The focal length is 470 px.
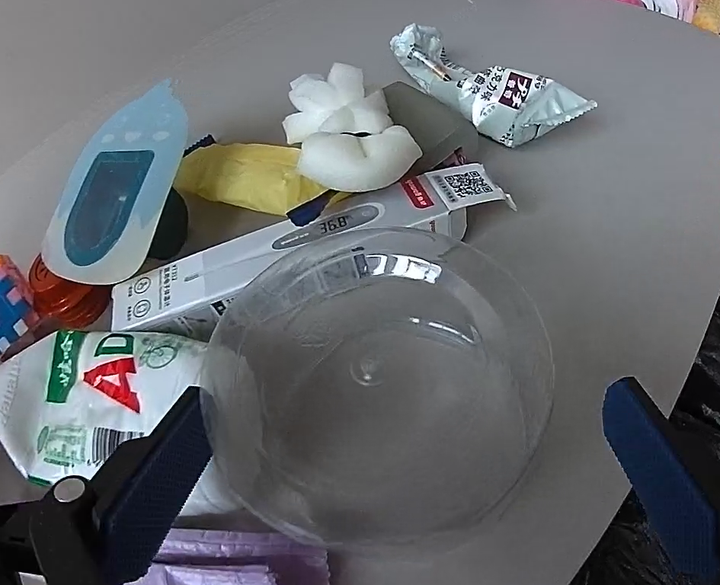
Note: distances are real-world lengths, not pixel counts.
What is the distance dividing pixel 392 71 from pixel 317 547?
0.287 m

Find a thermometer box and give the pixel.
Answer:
(283, 244)

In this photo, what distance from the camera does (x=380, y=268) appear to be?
0.181 m

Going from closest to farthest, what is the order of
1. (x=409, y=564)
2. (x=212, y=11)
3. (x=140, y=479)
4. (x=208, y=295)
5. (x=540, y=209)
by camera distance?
(x=140, y=479) → (x=409, y=564) → (x=208, y=295) → (x=540, y=209) → (x=212, y=11)

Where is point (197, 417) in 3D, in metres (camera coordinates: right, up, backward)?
(-0.038, -0.029, -0.102)

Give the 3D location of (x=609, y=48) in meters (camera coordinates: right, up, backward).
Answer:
(0.186, 0.184, -0.281)

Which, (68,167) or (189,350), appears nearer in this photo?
(189,350)

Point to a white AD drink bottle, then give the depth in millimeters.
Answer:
[89,397], 144 millimeters

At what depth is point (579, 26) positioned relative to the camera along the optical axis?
30.8 cm

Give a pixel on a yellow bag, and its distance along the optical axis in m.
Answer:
(241, 176), 0.196 m

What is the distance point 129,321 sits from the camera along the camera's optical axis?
0.549 ft

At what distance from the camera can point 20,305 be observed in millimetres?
179

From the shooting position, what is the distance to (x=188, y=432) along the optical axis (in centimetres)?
9.7

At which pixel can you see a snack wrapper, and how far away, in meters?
[499,94], 0.225 meters

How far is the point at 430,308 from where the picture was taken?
0.177 meters

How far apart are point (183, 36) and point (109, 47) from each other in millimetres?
83

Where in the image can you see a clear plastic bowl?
(385, 374)

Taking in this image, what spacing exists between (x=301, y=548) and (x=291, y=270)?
0.316ft

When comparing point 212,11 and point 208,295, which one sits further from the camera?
point 212,11

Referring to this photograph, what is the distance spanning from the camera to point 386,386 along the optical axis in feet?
0.538

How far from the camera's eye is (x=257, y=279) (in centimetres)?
16.9

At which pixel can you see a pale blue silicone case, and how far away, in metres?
[119, 192], 0.186 metres

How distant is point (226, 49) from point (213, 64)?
0.031 metres
